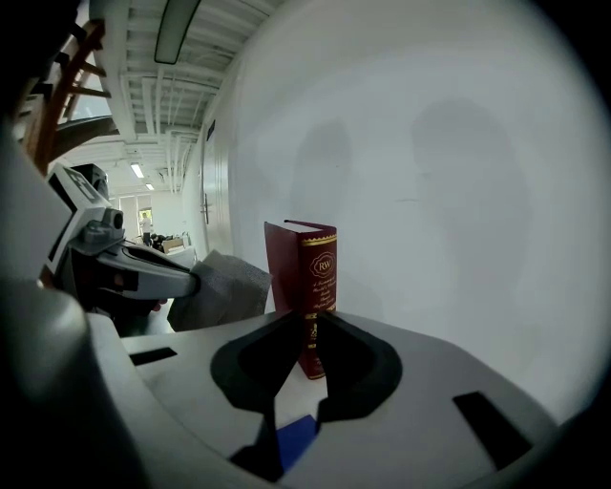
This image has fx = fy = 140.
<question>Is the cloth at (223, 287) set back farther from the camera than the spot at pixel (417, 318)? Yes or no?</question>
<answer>No.</answer>
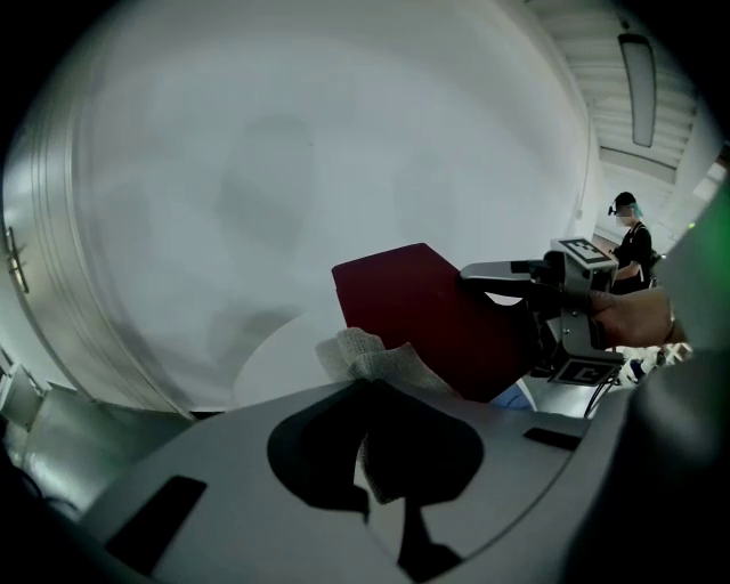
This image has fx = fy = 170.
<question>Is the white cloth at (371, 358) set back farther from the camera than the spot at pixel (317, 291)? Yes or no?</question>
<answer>No.</answer>
